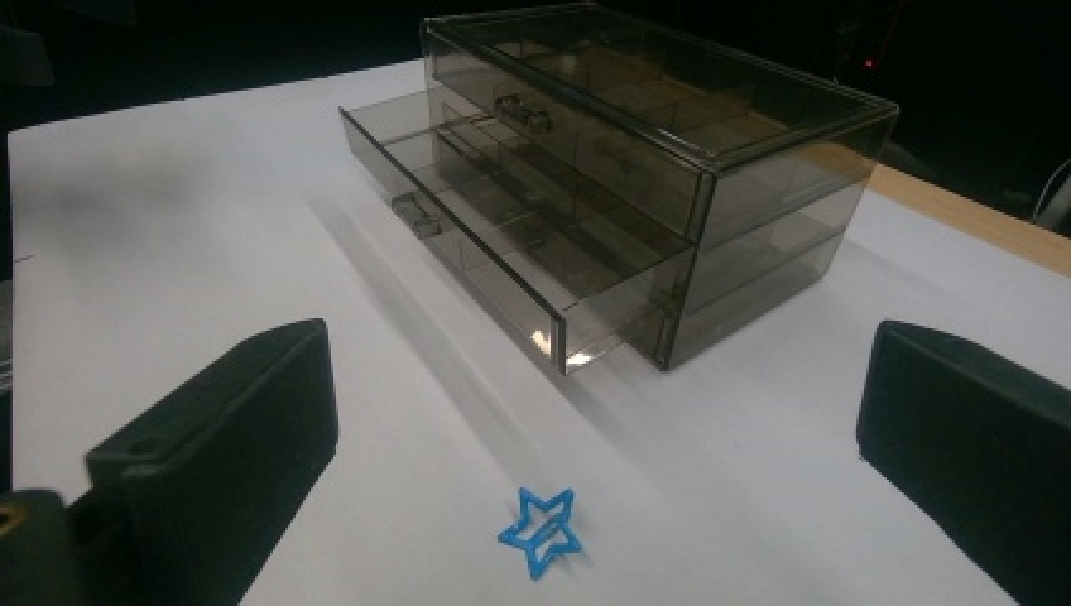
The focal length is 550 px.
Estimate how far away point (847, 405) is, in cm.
24.9
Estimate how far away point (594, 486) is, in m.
0.216
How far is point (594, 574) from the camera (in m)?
0.189
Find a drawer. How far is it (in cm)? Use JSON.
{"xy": [569, 263], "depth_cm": 29.3}
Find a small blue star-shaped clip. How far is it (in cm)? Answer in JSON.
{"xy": [556, 523], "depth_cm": 20.1}
